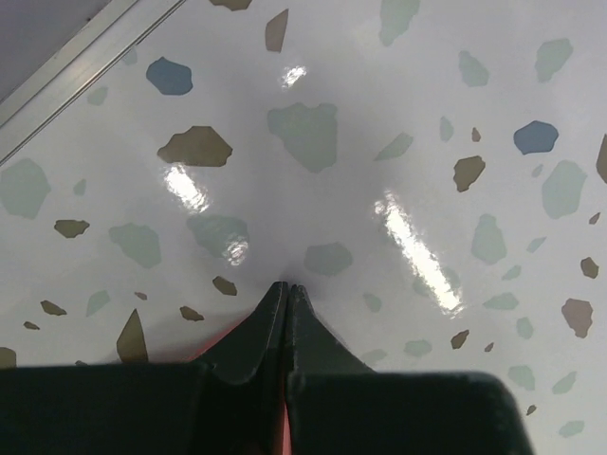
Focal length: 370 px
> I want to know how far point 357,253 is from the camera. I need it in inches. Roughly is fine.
Estimated at 6 in.
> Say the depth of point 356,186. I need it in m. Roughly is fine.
Its depth is about 0.14 m.
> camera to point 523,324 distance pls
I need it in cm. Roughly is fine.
Somewhere near 16 cm.
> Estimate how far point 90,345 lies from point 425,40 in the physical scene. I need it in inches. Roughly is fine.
Somewhere around 7 in.
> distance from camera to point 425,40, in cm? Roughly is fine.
12 cm from the camera.
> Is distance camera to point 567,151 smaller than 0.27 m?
Yes.
